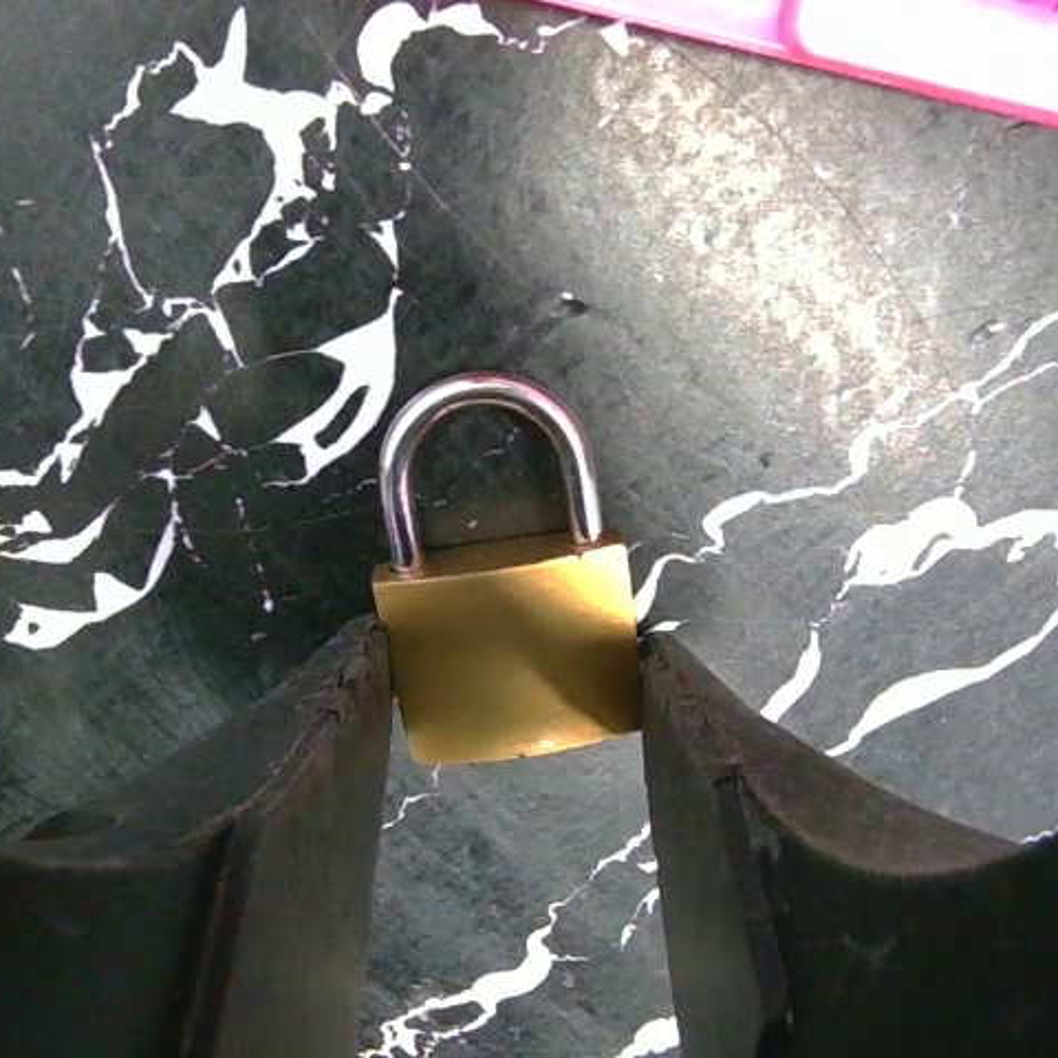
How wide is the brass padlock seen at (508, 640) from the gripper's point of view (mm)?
37 millimeters
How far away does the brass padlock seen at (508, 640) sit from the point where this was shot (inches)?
5.5 inches
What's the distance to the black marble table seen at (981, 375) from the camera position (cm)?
13.8 centimeters
